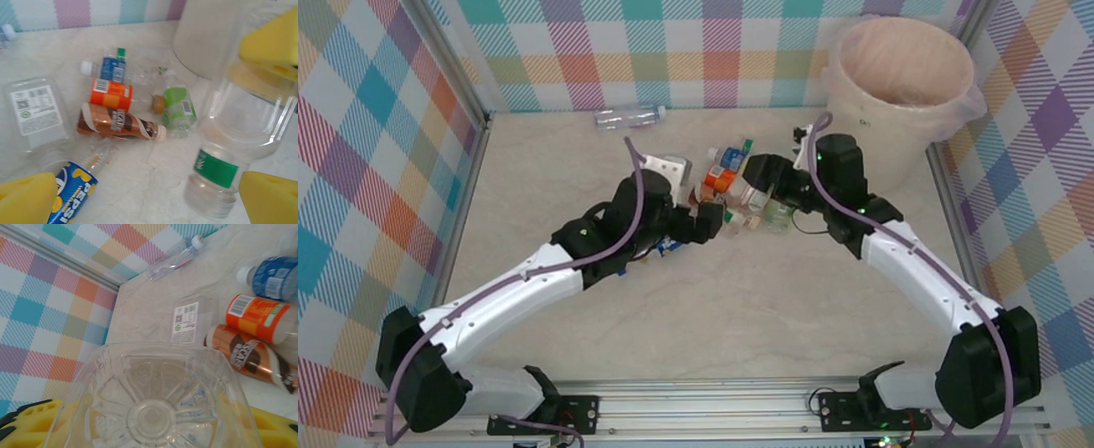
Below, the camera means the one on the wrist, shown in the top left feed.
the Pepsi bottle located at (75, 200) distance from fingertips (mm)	191
